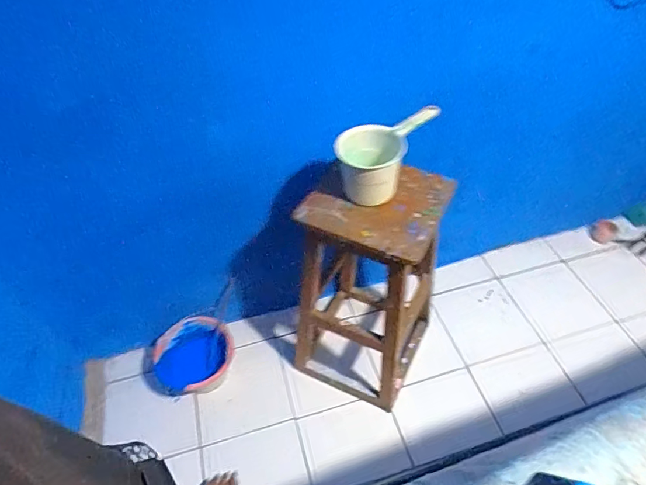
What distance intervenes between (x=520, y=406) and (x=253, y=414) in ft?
2.75

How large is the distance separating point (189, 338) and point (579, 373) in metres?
1.26

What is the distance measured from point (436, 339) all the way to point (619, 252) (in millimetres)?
842

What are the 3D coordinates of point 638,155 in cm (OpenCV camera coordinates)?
(113.5, -31.4, 155.2)

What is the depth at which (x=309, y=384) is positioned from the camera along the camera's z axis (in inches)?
55.87

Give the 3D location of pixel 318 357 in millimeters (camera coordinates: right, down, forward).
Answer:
(-14, 377, 1417)

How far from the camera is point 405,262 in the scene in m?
0.88

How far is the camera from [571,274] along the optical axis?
1645 mm

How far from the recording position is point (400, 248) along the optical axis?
0.89 meters

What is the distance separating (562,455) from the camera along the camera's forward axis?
0.50 metres

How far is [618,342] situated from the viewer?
1.46 metres

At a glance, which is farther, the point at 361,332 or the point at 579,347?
the point at 579,347

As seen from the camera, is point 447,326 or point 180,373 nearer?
point 180,373

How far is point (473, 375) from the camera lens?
144.0cm

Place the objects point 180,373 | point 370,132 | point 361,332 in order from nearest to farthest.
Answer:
point 370,132 < point 361,332 < point 180,373

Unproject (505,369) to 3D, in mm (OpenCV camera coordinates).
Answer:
(601, 418, 1420)

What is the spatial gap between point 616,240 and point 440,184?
118.1cm

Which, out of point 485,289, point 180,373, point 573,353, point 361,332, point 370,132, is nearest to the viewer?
point 370,132

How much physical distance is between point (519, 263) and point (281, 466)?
3.729ft

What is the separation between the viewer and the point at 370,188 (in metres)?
0.95

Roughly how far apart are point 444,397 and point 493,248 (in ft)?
2.22

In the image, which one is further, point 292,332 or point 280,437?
point 292,332

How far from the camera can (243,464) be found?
1307 millimetres
